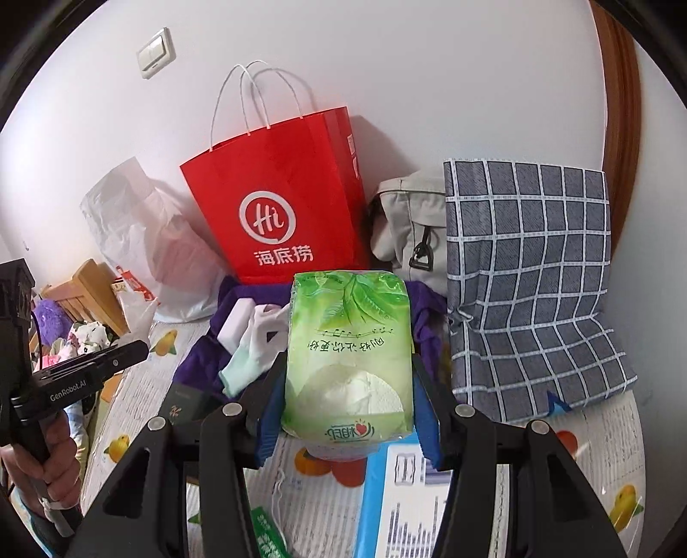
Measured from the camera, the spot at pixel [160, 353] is 409 millimeters away.
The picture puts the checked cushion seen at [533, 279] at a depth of 270 millimeters.
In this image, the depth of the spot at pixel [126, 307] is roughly 198 millimeters.
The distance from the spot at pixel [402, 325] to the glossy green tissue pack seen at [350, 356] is 27 millimeters.
